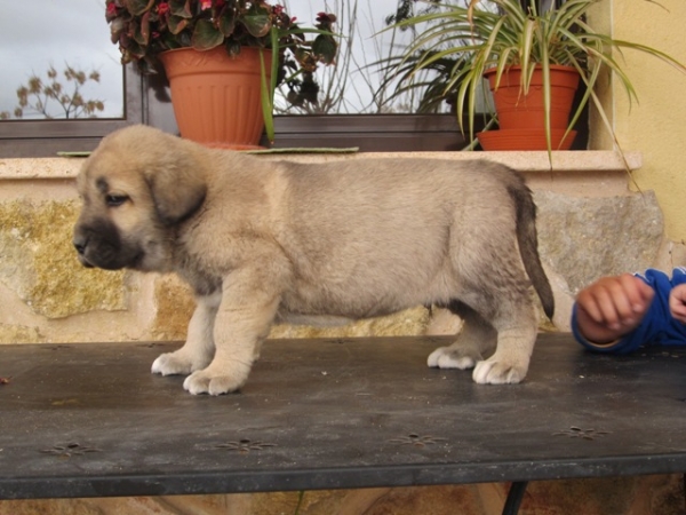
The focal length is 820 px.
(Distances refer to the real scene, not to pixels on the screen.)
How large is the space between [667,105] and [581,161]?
414 mm

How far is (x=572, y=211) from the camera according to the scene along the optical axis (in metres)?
2.90

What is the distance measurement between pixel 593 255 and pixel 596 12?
0.92 meters

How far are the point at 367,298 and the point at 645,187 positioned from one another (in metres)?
1.47

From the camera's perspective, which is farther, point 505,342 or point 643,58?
point 643,58

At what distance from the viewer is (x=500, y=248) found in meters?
1.91

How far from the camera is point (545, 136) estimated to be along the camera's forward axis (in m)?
2.85

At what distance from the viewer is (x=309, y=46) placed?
3.12 meters

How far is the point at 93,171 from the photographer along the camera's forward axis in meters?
1.78

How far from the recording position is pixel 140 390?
5.82 ft

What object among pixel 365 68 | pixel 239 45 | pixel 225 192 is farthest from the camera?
pixel 365 68

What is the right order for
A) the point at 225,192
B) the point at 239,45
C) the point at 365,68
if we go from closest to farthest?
the point at 225,192 < the point at 239,45 < the point at 365,68

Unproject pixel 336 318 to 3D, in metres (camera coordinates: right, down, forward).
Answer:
(-0.02, 0.15, 2.01)

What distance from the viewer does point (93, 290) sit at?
112 inches

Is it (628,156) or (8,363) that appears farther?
(628,156)

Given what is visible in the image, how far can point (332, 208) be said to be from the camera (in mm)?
1938

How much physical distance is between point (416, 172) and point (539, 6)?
63.0 inches

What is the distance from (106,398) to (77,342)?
1.04 metres

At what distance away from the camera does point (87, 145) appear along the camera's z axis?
10.3ft

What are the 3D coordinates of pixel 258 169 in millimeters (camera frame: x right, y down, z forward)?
(-202, -211, 1977)

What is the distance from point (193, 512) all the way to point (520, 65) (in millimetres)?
1778

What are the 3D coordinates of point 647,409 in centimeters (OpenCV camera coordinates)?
(57, 28, 154)

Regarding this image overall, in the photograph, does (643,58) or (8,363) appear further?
(643,58)
